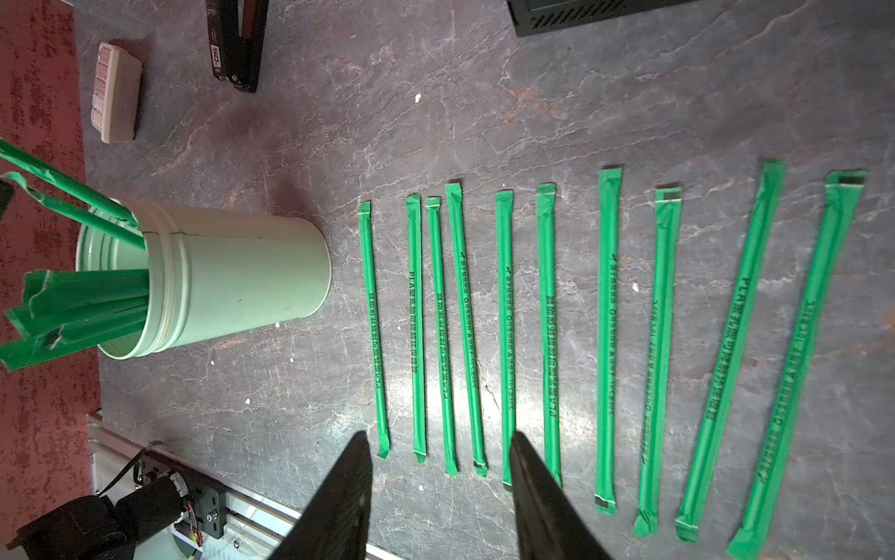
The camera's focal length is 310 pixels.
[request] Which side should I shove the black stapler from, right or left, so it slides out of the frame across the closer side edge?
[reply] Right
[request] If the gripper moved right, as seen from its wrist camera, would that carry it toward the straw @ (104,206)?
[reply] No
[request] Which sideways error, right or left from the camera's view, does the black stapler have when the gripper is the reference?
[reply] Left
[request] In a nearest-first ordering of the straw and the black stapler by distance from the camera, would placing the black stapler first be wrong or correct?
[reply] Wrong
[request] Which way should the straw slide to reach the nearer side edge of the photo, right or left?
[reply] Left
